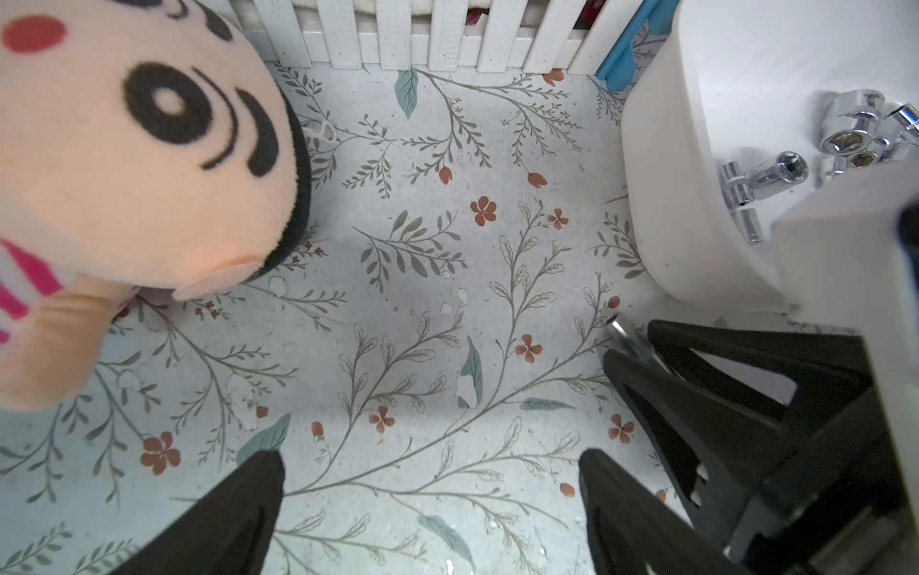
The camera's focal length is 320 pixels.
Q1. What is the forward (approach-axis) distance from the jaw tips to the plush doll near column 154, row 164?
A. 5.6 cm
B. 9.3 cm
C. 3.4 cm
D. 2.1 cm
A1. C. 3.4 cm

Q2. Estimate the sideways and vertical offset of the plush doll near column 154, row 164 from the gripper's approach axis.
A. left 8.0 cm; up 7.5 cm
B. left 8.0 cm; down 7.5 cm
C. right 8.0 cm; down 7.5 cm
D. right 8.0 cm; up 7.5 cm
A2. A. left 8.0 cm; up 7.5 cm

